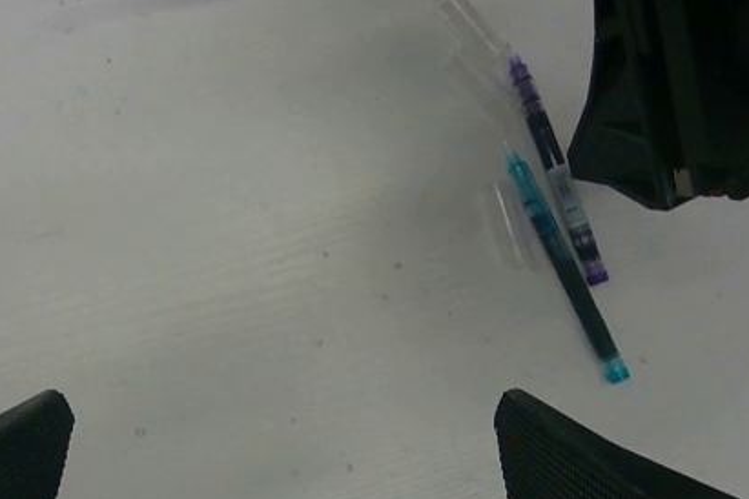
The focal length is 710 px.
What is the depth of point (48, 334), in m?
0.306
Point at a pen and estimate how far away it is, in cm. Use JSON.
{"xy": [564, 263], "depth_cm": 32.6}
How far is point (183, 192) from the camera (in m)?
0.319
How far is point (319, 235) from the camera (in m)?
0.322
